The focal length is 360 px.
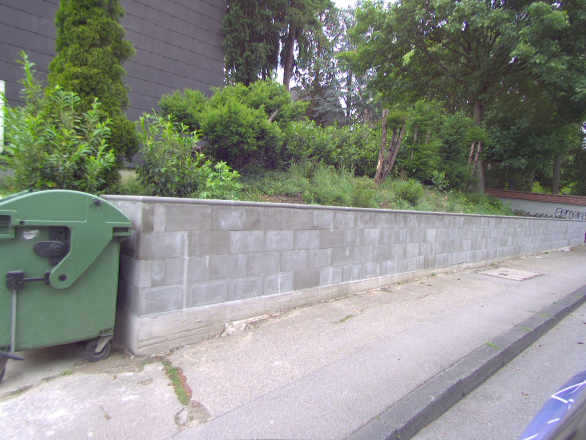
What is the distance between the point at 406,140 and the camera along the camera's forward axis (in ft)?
40.9

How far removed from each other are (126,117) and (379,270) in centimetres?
440

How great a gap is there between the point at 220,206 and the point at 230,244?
429 mm

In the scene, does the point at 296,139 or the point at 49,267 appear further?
the point at 296,139

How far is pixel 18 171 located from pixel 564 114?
2116cm

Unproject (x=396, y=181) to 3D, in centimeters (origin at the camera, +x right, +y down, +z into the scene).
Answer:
(309, -111, 1107)

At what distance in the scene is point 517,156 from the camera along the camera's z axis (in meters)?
17.5

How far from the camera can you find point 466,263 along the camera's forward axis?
838cm

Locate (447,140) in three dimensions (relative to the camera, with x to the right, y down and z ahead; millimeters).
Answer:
(5615, -2781, 13625)

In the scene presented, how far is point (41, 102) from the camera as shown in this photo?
412 cm

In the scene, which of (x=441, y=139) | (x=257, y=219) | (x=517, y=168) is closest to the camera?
(x=257, y=219)

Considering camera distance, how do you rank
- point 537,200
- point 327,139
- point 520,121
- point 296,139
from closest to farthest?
point 296,139 → point 327,139 → point 520,121 → point 537,200

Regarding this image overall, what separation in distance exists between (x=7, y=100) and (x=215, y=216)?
2.76 m

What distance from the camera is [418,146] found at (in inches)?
482

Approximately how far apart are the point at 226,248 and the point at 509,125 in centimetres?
1865

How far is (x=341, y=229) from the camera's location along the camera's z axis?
17.2 ft

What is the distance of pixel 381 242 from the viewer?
595 centimetres

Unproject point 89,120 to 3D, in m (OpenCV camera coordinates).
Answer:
(-2.55, -1.20, 4.41)

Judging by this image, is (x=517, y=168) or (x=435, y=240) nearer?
(x=435, y=240)

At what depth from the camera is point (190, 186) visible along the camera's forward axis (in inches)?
210

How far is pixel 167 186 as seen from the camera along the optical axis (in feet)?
17.0

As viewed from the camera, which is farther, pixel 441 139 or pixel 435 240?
pixel 441 139

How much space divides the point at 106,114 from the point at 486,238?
863 centimetres
